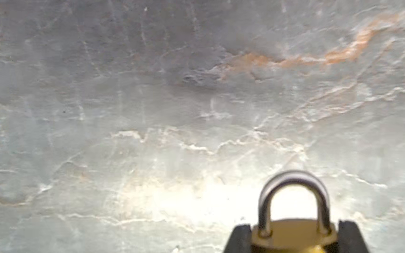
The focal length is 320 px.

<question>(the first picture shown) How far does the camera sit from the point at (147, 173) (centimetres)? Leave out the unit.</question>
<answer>17.8</answer>
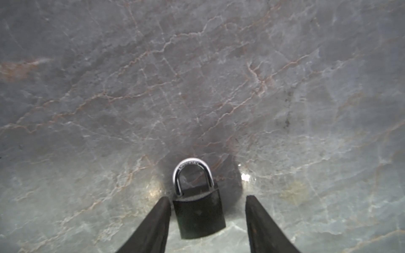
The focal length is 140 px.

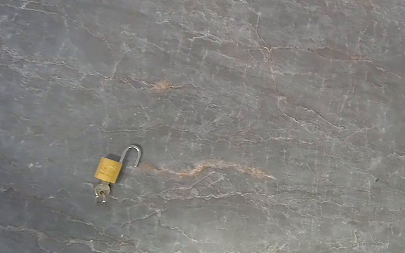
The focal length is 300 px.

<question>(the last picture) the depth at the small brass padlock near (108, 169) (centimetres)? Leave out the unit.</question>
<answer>40.1</answer>
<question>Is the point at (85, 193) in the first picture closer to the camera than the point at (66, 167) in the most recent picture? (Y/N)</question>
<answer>Y</answer>
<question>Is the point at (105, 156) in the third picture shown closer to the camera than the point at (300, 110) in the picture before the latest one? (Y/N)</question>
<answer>N</answer>
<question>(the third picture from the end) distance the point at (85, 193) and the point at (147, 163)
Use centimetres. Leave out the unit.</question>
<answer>3.1</answer>
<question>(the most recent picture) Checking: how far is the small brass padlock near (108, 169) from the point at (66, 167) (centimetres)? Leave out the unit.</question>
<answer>5.4</answer>
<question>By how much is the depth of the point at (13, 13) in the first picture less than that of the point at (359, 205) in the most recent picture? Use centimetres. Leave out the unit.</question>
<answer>19.4</answer>
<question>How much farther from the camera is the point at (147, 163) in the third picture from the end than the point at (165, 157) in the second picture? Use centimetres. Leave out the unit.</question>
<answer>7.6</answer>
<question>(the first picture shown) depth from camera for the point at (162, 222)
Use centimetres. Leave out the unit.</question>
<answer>18.4</answer>
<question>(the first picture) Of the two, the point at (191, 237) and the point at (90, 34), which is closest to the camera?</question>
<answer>point at (90, 34)</answer>
